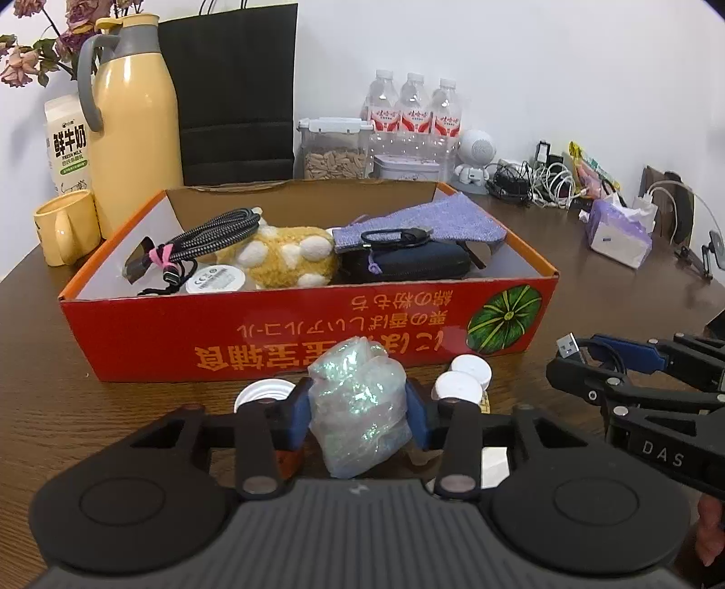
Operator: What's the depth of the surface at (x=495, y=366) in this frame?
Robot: about 9.2 in
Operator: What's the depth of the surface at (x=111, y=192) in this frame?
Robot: about 13.1 in
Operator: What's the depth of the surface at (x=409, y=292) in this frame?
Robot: about 7.3 in
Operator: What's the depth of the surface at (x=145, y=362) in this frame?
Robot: about 7.1 in
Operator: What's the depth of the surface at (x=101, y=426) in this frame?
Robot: about 6.2 in
